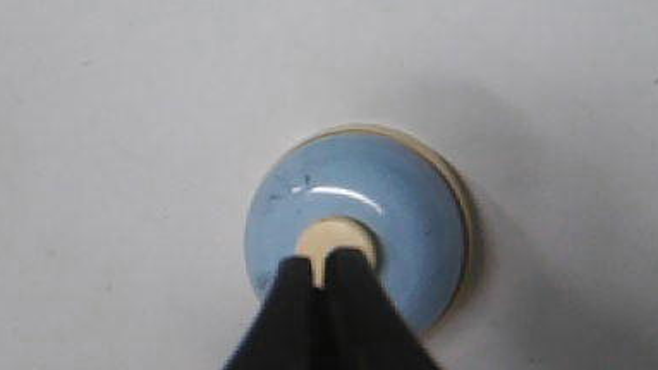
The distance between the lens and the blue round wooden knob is 211 mm.
